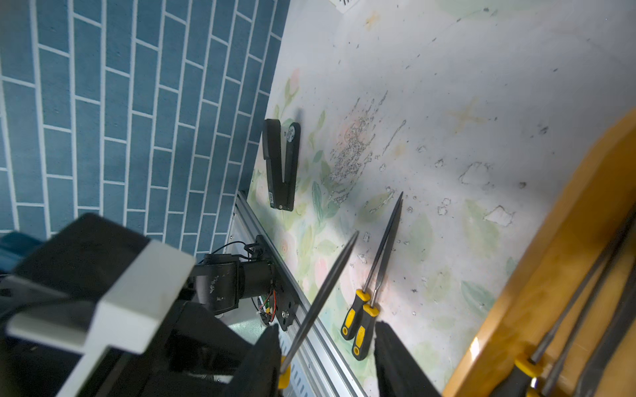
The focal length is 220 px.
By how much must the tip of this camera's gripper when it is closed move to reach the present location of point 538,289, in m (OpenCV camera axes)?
(0.122, -0.007, 0.030)

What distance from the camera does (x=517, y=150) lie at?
0.534ft

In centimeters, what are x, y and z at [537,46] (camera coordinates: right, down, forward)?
(15.3, -10.6, 15.8)

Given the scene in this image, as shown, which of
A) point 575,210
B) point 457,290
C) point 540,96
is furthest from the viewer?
point 457,290

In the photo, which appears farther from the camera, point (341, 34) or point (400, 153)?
point (341, 34)

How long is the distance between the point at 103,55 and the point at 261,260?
1.536ft

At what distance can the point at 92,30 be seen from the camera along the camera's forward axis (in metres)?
0.402

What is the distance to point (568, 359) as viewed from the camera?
5.29 inches

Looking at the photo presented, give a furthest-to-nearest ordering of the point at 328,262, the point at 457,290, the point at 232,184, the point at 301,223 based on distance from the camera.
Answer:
the point at 232,184 → the point at 301,223 → the point at 328,262 → the point at 457,290

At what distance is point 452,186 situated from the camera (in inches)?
7.71

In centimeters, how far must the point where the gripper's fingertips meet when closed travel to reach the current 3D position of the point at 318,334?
26.2

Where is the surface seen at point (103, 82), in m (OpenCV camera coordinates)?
(-0.423, -0.224, 0.433)

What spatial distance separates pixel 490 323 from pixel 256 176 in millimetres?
525

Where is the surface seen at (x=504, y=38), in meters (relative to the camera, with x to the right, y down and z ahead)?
(0.142, -0.121, 0.173)

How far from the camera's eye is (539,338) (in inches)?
5.64

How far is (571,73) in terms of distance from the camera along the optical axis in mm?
144

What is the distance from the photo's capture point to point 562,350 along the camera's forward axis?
13.5cm

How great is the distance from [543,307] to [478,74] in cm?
16.8

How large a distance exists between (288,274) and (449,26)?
1.232 feet

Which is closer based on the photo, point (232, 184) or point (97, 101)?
point (97, 101)

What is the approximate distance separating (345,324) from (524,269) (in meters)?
0.201

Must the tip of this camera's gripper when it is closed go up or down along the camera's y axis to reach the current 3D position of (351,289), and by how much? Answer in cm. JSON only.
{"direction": "down", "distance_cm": 4.8}

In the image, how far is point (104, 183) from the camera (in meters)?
0.500

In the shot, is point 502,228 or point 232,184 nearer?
point 502,228

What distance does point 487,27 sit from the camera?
0.183 m

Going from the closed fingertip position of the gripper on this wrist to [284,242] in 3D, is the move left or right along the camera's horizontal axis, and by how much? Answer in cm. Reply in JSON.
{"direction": "left", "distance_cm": 6.9}

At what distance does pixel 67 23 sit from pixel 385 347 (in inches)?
25.49
